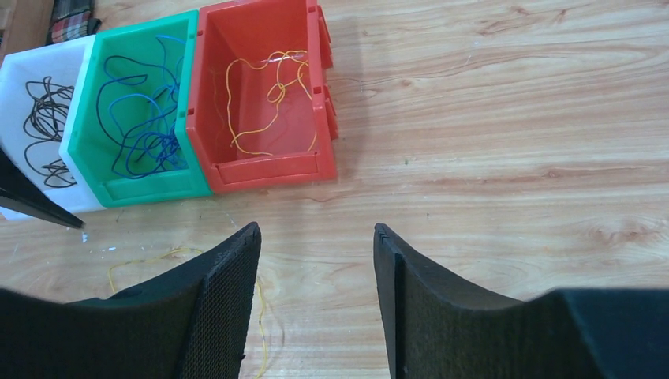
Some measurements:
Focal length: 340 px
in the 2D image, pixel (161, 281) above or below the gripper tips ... Below.
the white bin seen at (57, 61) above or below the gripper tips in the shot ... Above.
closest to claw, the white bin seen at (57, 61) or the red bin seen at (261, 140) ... The red bin.
